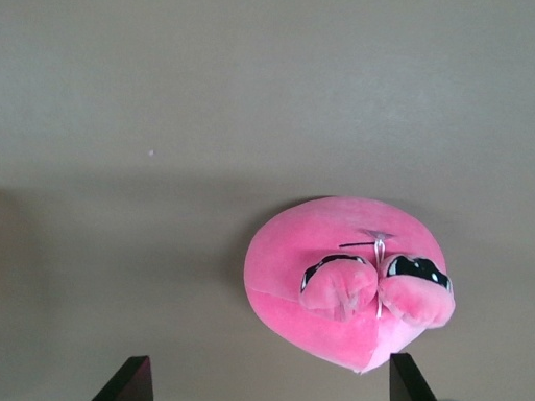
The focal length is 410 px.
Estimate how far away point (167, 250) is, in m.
0.452
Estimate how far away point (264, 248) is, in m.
0.356
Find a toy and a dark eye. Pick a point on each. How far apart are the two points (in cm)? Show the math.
Toy: pixel (347, 280), depth ≈ 26.0 cm
Dark eye: pixel (418, 267), depth ≈ 28.2 cm
Offset across the image ≈ 5.3 cm
Depth offset = 28.2 − 26.0 = 2.2 cm
Distance = √(offset across the image² + depth offset²) = √(5.3² + 2.2²) = 5.7 cm
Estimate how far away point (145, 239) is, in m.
0.449
